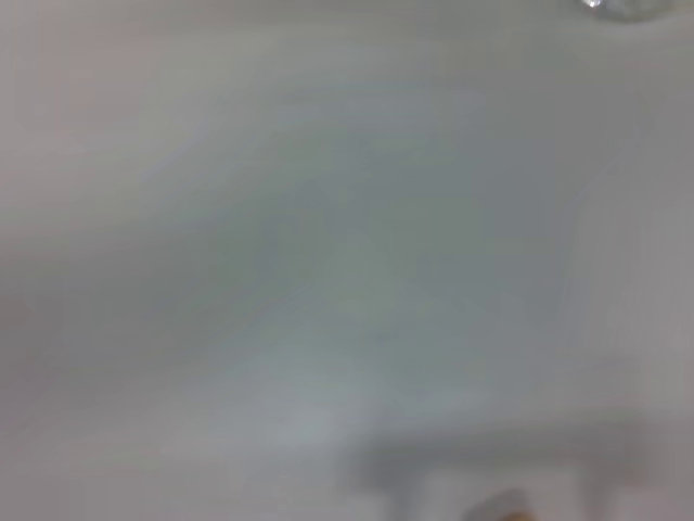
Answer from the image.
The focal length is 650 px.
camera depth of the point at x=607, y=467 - 21.7 centimetres.
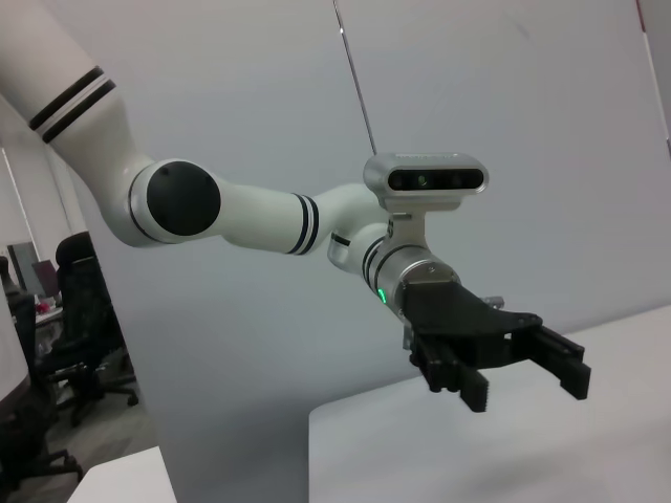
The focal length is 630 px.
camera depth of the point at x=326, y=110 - 84.9 centimetres.
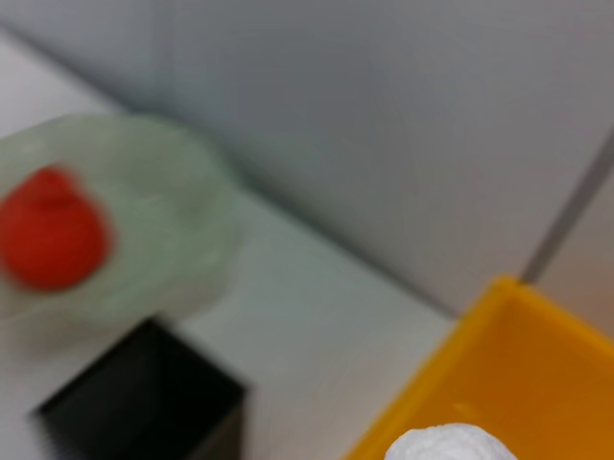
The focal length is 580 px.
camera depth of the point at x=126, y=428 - 33.9 centimetres.
